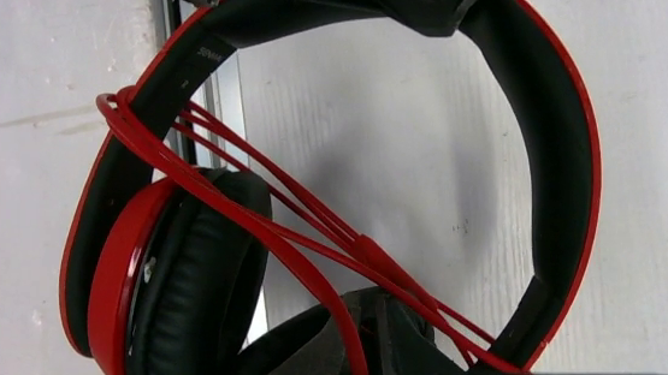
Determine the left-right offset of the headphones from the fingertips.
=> Left 5.9 cm.
